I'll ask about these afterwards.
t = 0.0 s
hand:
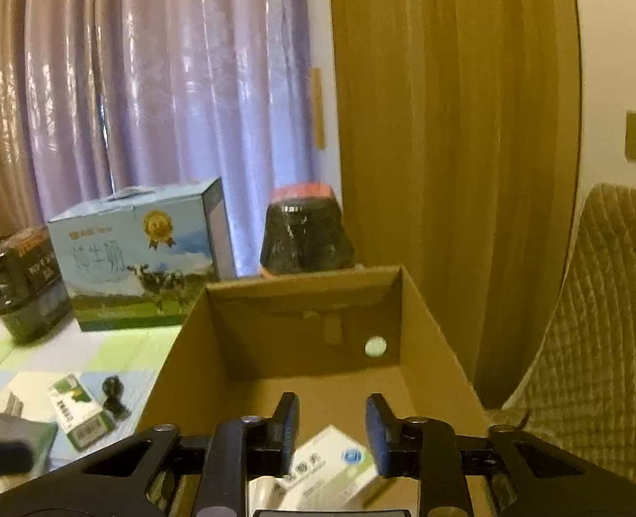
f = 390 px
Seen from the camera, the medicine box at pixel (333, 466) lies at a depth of 29.5 centimetres.
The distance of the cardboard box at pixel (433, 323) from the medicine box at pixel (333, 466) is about 14.4 centimetres.
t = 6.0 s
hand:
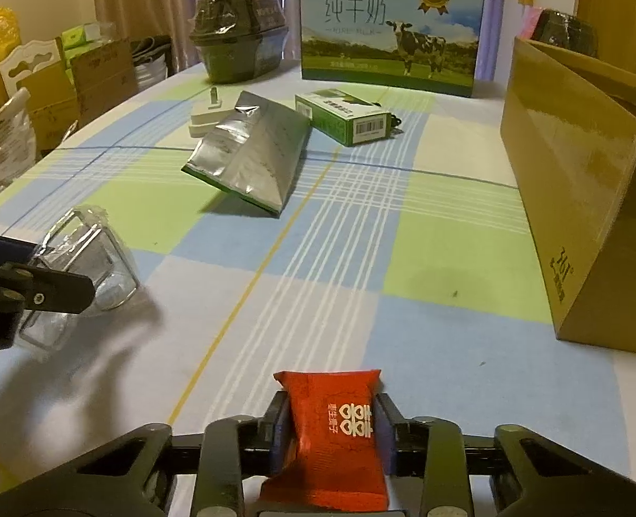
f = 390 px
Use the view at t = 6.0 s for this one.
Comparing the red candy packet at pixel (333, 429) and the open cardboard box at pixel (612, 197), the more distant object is the open cardboard box.
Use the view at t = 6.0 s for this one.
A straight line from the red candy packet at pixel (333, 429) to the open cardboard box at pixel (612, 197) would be 16.0 centimetres long.
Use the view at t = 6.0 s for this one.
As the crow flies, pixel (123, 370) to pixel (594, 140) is 27.7 centimetres.
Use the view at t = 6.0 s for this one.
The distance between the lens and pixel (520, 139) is 33.3 centimetres.
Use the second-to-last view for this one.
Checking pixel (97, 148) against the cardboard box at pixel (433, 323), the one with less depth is the cardboard box at pixel (433, 323).
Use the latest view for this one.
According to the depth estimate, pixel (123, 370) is 18.5 centimetres from the camera.
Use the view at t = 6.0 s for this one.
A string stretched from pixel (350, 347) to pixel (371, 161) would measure 22.2 centimetres.
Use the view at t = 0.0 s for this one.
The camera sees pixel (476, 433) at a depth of 20.3 centimetres.
